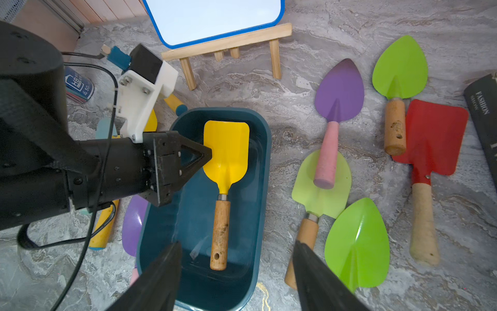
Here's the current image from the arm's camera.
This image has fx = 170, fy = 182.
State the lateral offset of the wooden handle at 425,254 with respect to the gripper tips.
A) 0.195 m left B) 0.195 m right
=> B
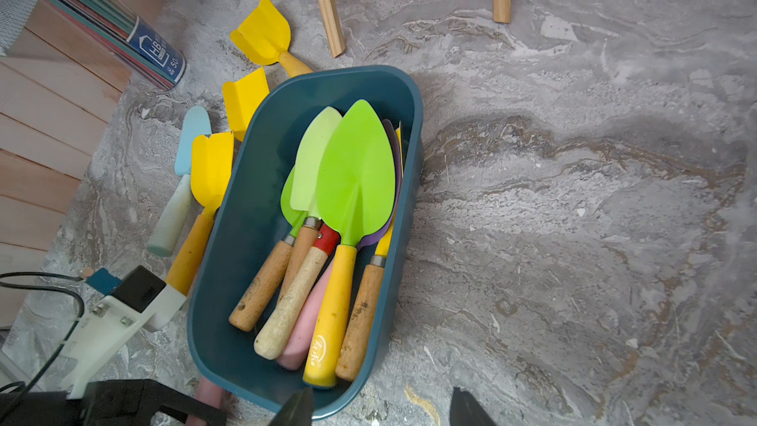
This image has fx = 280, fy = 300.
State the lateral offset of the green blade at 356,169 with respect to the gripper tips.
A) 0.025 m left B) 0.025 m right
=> A
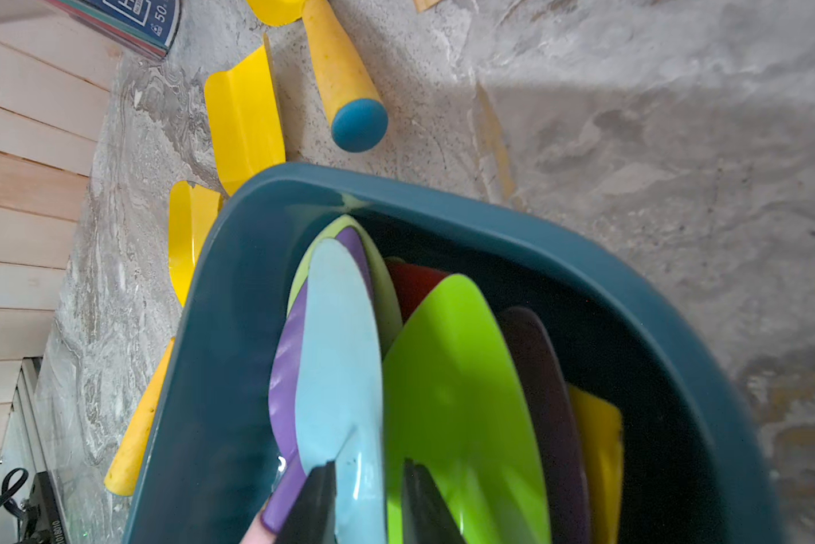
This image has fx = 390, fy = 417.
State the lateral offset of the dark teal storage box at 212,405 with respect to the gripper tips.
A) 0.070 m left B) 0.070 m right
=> A
